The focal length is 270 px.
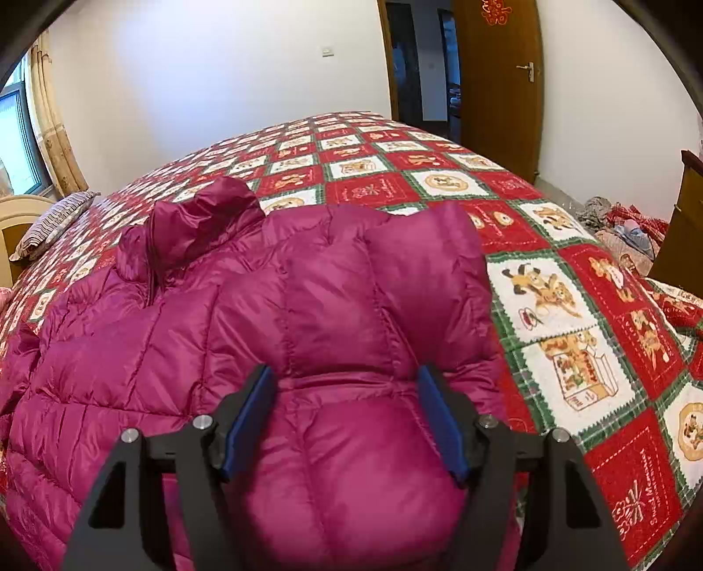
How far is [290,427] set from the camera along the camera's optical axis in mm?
99

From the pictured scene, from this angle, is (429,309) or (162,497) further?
(429,309)

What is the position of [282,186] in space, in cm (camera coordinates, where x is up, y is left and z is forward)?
(15.4, 8.3, 33.8)

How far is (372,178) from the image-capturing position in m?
0.308

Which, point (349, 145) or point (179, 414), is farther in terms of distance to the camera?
point (349, 145)

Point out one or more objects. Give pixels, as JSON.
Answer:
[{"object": "striped pillow", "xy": [55, 222]}]

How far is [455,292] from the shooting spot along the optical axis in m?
0.114

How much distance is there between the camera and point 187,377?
0.114 meters

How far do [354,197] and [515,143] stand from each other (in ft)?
6.892

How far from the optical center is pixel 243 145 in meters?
0.722

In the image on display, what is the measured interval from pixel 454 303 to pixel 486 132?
250.7cm

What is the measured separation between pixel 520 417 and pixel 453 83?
432.5 centimetres

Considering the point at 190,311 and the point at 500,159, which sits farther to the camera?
the point at 500,159

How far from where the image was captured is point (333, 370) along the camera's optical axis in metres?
0.116

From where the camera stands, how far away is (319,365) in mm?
117

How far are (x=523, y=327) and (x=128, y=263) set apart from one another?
344mm

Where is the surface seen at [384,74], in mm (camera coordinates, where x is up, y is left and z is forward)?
(1725, -311, 1506)

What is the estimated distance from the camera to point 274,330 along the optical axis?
12.6 cm
